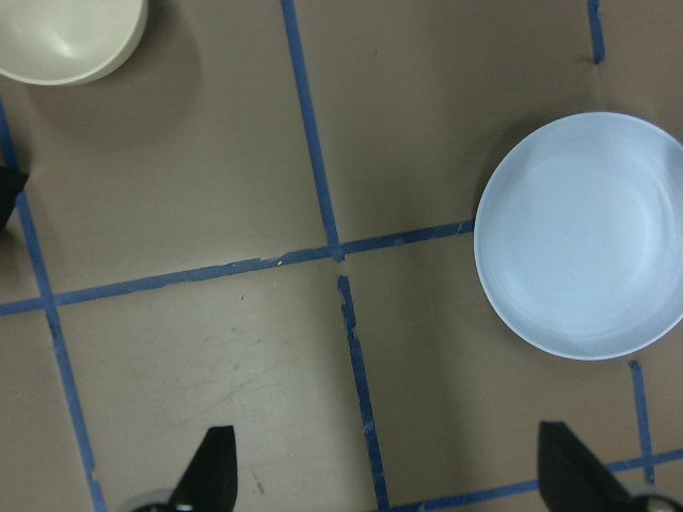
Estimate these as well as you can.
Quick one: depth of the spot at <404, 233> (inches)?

I'd say 17.0 in.

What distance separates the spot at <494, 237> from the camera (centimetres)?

Looks like 42.6 cm.

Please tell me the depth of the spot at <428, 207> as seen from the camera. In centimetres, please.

42.9 cm from the camera.

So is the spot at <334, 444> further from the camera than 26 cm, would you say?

Yes.

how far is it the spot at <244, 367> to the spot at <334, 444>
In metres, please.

I'd say 0.108 m.

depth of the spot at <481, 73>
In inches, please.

Maybe 16.5 in.

